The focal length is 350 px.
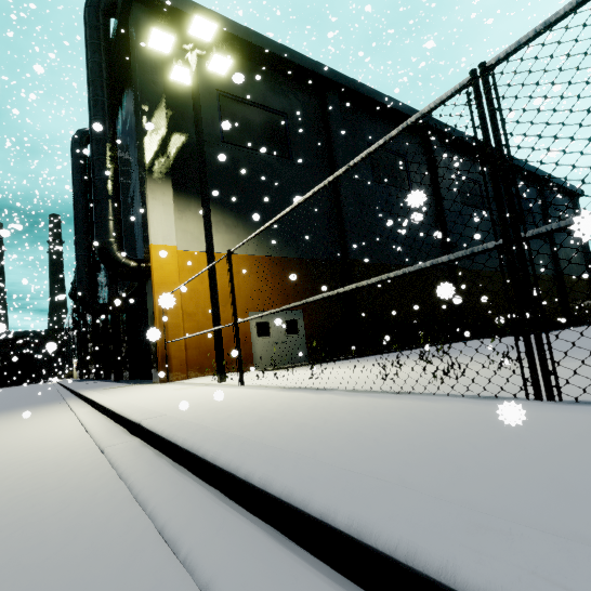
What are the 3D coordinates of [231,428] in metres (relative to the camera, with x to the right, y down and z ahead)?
(-0.61, 1.24, 3.15)

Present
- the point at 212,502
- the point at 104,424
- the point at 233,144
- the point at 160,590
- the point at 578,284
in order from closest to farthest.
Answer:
the point at 160,590, the point at 212,502, the point at 104,424, the point at 233,144, the point at 578,284

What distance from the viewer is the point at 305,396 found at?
4595 millimetres

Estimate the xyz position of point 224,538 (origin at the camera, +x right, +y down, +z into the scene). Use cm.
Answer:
(-34, 115, 159)

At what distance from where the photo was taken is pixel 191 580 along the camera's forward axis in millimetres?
1408

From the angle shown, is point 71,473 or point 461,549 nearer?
point 461,549

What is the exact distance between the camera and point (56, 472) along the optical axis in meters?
3.25

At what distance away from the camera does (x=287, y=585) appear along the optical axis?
123 centimetres

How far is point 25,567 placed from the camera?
5.35 feet

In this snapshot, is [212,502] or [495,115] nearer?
[212,502]

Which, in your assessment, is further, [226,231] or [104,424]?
[226,231]

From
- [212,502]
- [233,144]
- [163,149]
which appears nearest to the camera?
[212,502]

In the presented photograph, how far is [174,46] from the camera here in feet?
33.3

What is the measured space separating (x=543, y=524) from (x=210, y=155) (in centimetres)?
1623

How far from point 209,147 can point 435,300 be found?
16614 millimetres

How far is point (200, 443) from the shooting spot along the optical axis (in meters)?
2.54

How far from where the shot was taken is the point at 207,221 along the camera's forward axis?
9544 mm

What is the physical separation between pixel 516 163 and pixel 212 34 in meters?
32.7

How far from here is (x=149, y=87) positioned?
13.6m

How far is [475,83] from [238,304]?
12159mm

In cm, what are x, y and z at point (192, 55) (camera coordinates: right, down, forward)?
(-307, -703, 1031)

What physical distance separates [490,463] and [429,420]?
948mm

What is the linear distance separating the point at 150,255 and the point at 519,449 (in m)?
12.5
